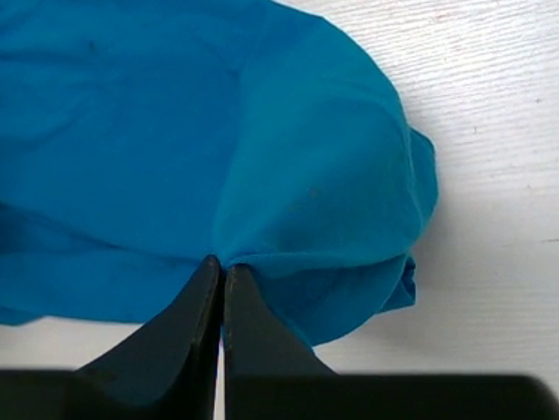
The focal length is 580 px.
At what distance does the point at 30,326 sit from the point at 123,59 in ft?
0.746

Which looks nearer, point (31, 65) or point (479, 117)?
point (479, 117)

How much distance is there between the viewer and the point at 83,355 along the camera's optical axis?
0.445m

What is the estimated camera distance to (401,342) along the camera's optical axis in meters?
0.365

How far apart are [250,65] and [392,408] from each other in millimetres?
373

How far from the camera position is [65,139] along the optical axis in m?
0.443

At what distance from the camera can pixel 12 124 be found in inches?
18.12

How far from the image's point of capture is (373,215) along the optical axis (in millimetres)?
194

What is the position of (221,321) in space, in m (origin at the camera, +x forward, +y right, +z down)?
(0.116, -0.012, 0.022)

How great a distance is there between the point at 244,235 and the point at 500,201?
0.721 feet

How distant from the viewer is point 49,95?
1.473 ft

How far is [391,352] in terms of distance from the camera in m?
0.367

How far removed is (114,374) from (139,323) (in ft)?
1.187

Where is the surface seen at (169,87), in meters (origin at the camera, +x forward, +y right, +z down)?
(0.413, -0.080, -0.088)

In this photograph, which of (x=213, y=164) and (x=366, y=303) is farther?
(x=213, y=164)

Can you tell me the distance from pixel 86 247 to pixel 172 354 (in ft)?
1.232

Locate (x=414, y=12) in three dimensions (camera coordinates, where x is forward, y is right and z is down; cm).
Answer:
(36.2, 8.3, -12.2)

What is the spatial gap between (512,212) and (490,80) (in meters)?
0.079

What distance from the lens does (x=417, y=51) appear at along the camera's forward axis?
361 mm

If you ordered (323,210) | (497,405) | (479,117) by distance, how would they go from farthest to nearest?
1. (479,117)
2. (323,210)
3. (497,405)

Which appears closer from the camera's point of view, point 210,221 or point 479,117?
point 479,117

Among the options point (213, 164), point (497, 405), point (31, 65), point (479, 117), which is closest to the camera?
point (497, 405)

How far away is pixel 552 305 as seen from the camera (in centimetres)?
33.8
